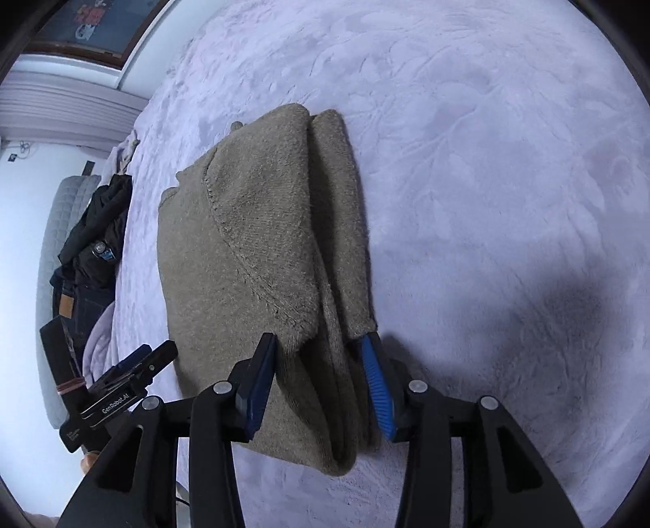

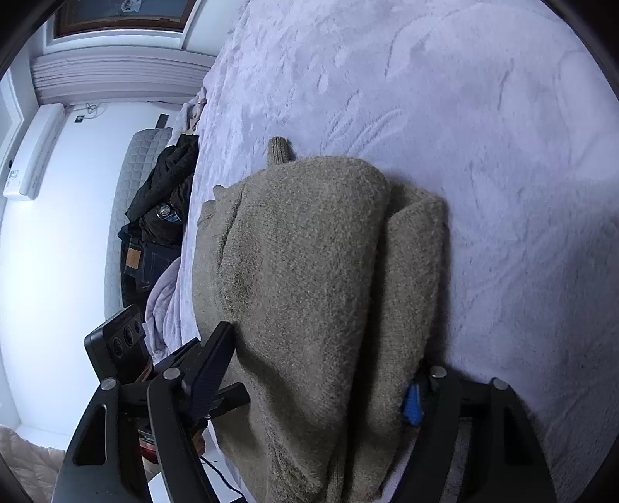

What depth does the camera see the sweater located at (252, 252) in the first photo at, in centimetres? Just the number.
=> 14.6
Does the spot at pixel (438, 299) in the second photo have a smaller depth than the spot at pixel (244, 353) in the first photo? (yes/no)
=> yes
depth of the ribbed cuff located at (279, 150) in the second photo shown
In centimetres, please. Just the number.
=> 15.5
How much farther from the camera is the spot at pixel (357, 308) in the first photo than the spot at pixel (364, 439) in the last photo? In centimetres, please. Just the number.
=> 5.4
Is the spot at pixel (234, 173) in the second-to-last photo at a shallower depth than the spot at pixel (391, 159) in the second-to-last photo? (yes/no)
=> no
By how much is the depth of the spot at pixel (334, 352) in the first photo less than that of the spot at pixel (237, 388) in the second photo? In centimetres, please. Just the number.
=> 3.7
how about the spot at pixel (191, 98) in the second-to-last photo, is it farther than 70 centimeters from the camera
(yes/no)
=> no
